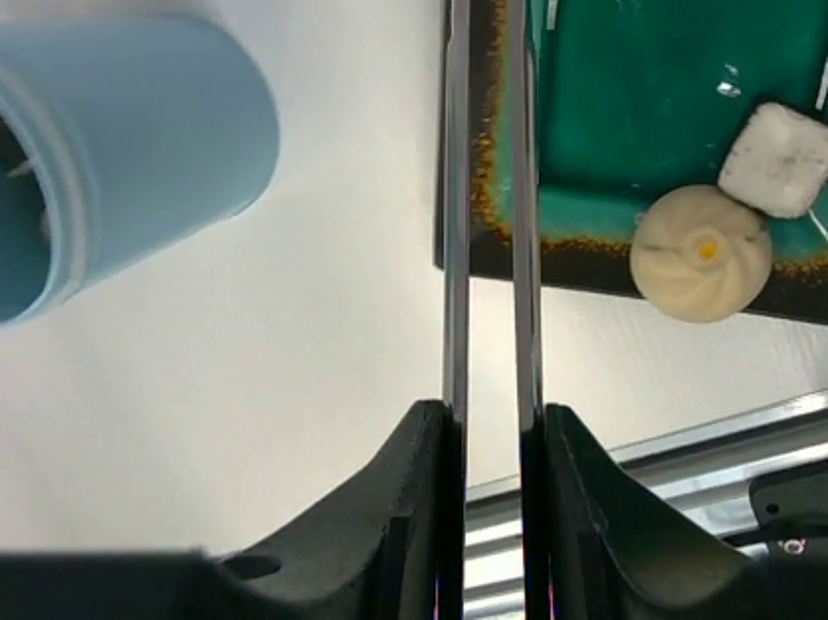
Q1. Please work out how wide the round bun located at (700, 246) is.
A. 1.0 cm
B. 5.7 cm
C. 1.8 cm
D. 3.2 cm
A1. B

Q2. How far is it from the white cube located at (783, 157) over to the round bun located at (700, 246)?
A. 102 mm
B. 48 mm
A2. B

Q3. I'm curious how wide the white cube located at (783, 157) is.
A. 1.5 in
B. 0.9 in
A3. A

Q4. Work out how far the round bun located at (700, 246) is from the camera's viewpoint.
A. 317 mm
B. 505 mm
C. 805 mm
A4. A

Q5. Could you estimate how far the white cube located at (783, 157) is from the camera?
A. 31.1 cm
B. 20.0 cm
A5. A

